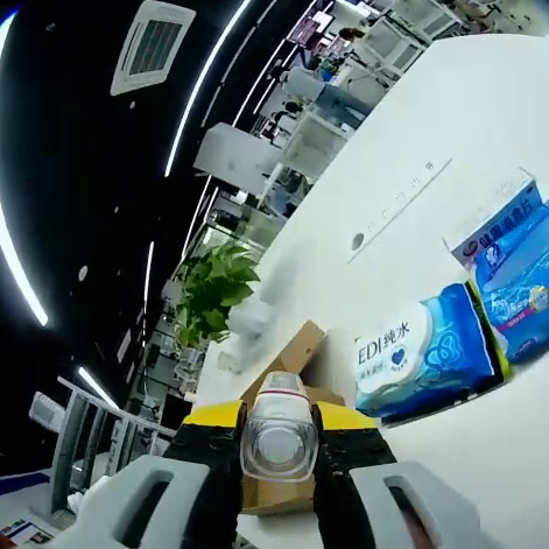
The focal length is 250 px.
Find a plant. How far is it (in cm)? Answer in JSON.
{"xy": [215, 277], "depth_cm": 70.4}
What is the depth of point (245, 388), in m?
0.73
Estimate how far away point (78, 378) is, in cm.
298.2
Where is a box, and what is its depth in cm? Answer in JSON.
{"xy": [257, 490], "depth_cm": 36.0}
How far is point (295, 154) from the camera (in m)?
1.61
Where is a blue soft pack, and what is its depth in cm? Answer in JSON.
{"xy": [427, 357], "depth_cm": 17.1}
